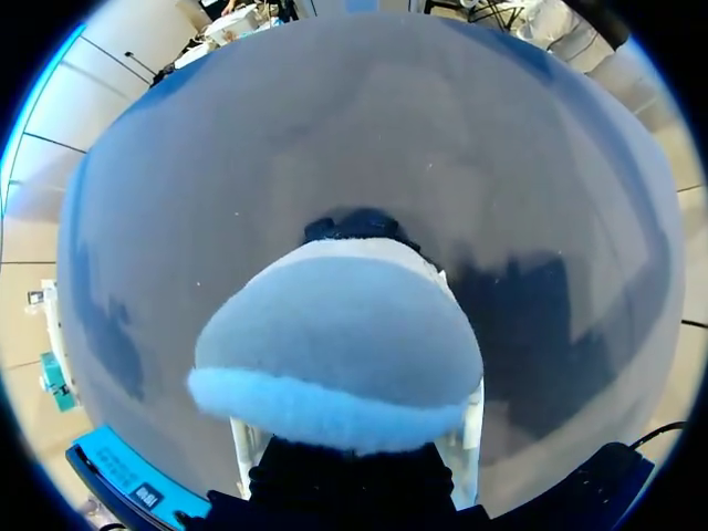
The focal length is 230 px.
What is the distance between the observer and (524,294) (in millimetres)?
126

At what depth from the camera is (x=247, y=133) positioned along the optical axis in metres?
0.148

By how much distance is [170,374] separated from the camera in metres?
0.159

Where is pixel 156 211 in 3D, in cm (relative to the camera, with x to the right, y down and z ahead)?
(-18.5, -5.6, 15.9)

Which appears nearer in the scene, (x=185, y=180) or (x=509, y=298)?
(x=509, y=298)

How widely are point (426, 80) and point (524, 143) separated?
92 millimetres

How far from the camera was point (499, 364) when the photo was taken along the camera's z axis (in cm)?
12.8

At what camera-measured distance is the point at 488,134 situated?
0.128m

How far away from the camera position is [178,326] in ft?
0.510

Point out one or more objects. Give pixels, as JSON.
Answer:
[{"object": "sneaker", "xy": [344, 333]}]

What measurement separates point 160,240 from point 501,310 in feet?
0.905

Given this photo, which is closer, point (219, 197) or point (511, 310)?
point (511, 310)

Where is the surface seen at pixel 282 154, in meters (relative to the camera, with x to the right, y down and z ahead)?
(-0.048, -0.081, 0.144)

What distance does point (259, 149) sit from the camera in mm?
146

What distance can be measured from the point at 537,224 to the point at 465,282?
0.242 feet

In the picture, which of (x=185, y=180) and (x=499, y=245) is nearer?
(x=499, y=245)

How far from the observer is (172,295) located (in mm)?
156

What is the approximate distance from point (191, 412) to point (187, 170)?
0.226 meters
